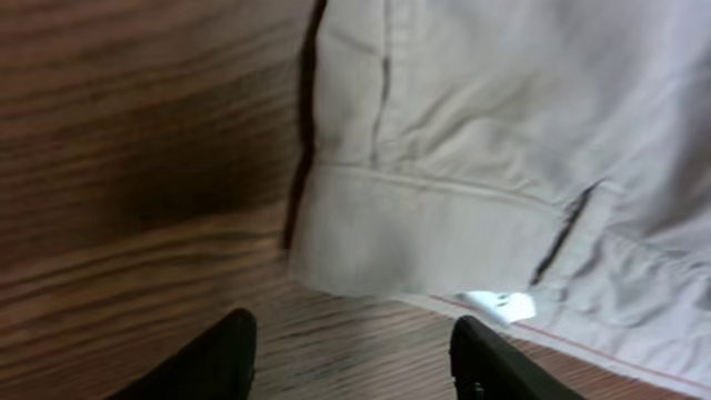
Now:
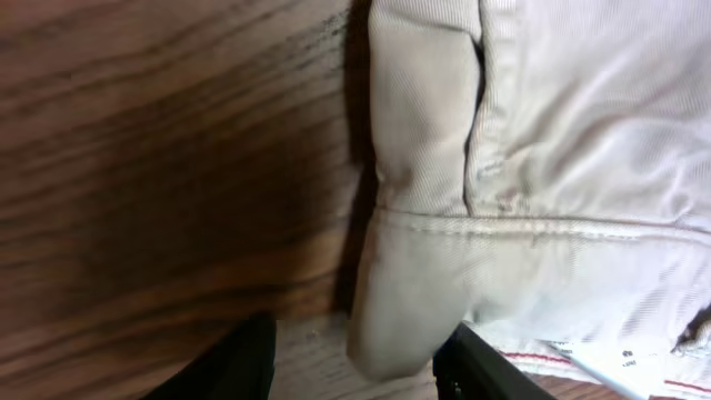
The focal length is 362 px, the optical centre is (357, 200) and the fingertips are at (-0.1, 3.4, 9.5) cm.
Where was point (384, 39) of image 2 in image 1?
[326, 52]
